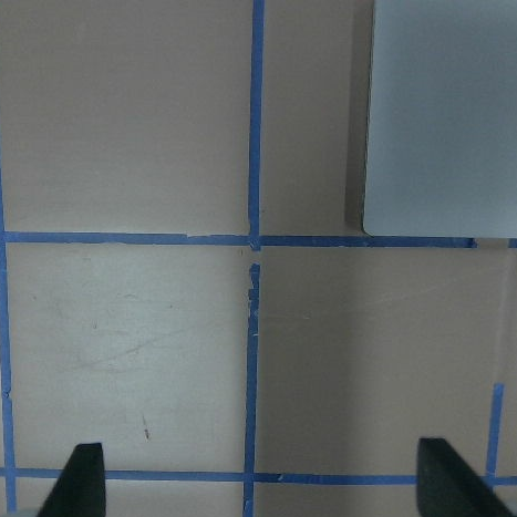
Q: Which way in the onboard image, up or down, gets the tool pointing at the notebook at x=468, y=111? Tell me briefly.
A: Needs to go up.
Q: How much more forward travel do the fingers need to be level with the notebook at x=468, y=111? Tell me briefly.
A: About 12.3 inches along the axis.
